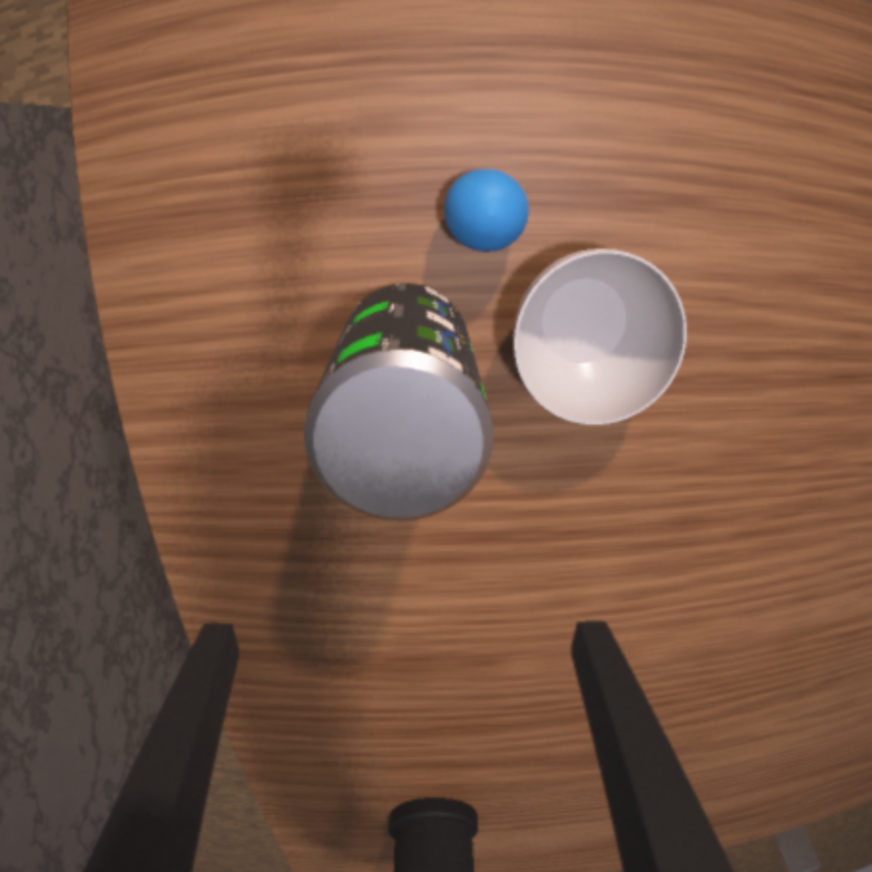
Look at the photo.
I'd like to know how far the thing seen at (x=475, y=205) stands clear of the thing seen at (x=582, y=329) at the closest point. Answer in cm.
1.9 cm
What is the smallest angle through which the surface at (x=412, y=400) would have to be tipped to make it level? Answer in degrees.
0 degrees
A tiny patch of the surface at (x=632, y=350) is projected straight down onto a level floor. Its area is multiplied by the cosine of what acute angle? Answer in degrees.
44 degrees
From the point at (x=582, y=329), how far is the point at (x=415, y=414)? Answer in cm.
14.7 cm
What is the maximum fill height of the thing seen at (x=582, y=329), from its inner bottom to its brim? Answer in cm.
3.6 cm
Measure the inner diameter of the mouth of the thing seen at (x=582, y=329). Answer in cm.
8.4 cm
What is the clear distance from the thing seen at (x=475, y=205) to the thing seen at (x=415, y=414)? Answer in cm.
2.8 cm
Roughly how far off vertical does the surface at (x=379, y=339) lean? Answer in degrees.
0 degrees
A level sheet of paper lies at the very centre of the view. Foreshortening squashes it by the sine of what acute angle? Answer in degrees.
64 degrees
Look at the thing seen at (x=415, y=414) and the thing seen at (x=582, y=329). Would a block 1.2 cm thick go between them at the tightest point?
Yes
